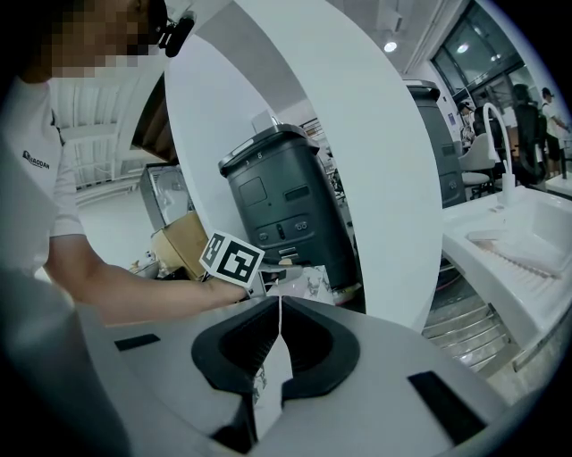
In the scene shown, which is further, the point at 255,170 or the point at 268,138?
the point at 255,170

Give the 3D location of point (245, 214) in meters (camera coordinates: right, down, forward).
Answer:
(-0.229, -0.089, 0.792)

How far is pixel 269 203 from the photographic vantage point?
0.693 m

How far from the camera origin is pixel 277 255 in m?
0.776

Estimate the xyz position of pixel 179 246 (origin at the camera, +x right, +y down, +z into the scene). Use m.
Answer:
(-0.650, 0.108, 0.718)

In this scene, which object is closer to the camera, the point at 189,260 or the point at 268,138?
the point at 268,138

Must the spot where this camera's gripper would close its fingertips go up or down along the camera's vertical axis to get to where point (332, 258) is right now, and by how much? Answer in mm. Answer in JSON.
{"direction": "down", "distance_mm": 102}

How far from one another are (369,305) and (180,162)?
1239mm

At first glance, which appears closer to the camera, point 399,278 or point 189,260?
point 399,278

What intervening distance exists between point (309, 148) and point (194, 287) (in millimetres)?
724

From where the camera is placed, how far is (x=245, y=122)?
55.46 inches

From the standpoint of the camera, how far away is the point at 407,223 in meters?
0.229

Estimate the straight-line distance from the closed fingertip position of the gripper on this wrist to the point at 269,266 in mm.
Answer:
139

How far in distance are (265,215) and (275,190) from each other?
0.146 meters

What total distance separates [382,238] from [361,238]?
0.047m

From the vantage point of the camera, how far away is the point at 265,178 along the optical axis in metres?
0.658

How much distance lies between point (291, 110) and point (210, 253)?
6299 millimetres

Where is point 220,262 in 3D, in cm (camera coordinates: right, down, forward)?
(-8.7, 4.6, 17.4)

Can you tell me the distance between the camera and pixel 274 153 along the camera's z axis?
0.607 metres

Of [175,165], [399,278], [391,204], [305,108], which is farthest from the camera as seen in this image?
[305,108]

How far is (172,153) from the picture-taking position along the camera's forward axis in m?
1.724

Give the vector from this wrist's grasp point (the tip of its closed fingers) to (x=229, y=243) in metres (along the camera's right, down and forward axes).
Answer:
(-0.069, -0.034, 0.075)

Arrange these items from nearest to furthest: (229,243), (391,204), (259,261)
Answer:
(229,243)
(259,261)
(391,204)

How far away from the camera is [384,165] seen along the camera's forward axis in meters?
0.215

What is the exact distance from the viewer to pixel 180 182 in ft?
4.686

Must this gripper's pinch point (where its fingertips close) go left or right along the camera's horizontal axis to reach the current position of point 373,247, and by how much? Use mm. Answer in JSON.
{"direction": "right", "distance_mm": 213}

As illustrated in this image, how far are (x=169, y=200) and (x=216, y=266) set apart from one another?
5.560 ft
